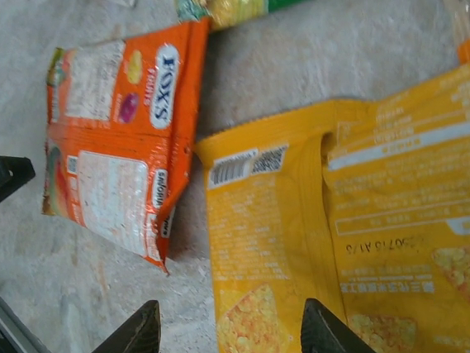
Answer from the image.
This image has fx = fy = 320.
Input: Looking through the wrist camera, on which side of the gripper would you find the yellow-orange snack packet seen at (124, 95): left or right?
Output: left
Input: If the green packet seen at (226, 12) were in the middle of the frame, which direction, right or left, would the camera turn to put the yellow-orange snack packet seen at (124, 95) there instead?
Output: left
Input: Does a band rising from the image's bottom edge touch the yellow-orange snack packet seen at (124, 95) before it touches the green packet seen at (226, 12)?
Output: yes
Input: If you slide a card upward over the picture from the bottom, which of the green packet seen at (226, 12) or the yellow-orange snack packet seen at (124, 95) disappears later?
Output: the green packet
